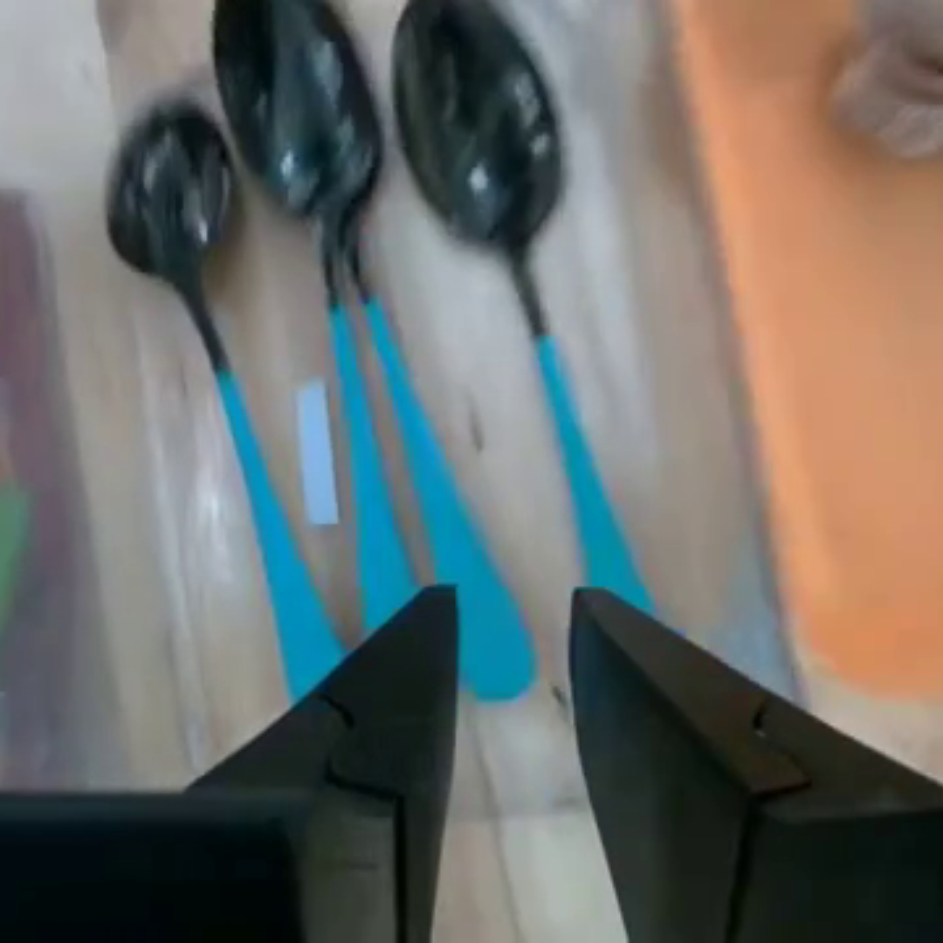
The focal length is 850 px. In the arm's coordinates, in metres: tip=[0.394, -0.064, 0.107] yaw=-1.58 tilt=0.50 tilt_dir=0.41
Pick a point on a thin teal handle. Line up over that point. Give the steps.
Thin teal handle: pixel (496, 645)
Going straight down, the gripper lands at: (574, 587)
Error right in the image ≈ -0.020 m
Error up in the image ≈ -0.015 m
Image right, in the arm's axes = (cos(yaw), sin(yaw)) = (cos(-1.58), sin(-1.58)) = (-0.009, -1.000)
Image up, in the arm's axes = (-sin(yaw), cos(yaw)) = (1.000, -0.009)
Move = error right * image right + error up * image up = -0.020 * (-0.009, -1.000) + (-0.015) * (1.000, -0.009) = (-0.015, 0.020) m
New position = tip + move = (0.394, -0.064) + (-0.015, 0.020) = (0.379, -0.044) m
Length of the move = sqrt((-0.015)^2 + 0.020^2) = 0.025 m
Lined up before the move (within 0.02 m)? 0.025 >= 0.02, so no
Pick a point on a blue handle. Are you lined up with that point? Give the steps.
Blue handle: pixel (310, 643)
Going straight down, the gripper lands at: (574, 587)
Error right in the image ≈ -0.073 m
Error up in the image ≈ -0.017 m
Image right, in the arm's axes = (cos(yaw), sin(yaw)) = (cos(-1.58), sin(-1.58)) = (-0.009, -1.000)
Image up, in the arm's axes = (-sin(yaw), cos(yaw)) = (1.000, -0.009)
Move = error right * image right + error up * image up = -0.073 * (-0.009, -1.000) + (-0.017) * (1.000, -0.009) = (-0.016, 0.073) m
New position = tip + move = (0.394, -0.064) + (-0.016, 0.073) = (0.378, 0.009) m
Length of the move = sqrt((-0.016)^2 + 0.073^2) = 0.075 m
Lined up (within 0.02 m)? 0.075 >= 0.02, so no
